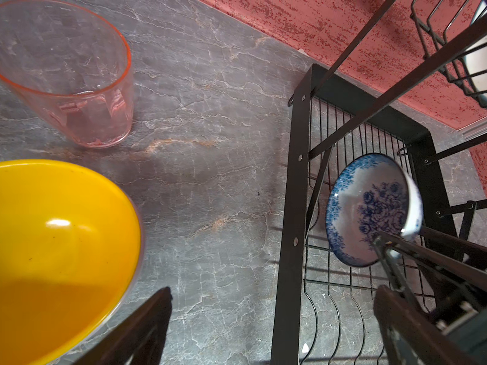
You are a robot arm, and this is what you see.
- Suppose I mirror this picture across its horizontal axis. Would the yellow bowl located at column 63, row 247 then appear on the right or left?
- Left.
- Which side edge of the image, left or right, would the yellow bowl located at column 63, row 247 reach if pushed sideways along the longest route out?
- Right.
